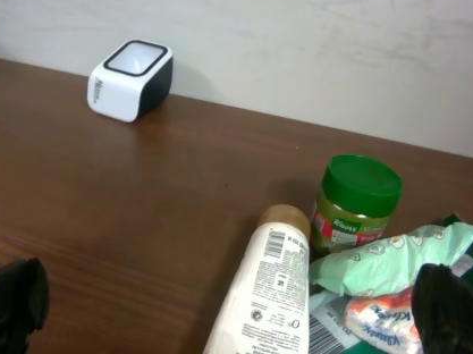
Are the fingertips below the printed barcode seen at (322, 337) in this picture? No.
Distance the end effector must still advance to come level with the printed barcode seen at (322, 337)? 108mm in the pointing direction.
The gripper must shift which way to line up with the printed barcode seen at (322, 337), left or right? right
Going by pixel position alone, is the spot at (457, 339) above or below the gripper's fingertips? The spot at (457, 339) appears below the gripper's fingertips in the 2D image.
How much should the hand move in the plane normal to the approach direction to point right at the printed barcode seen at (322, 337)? It's 72mm right and 157mm down.
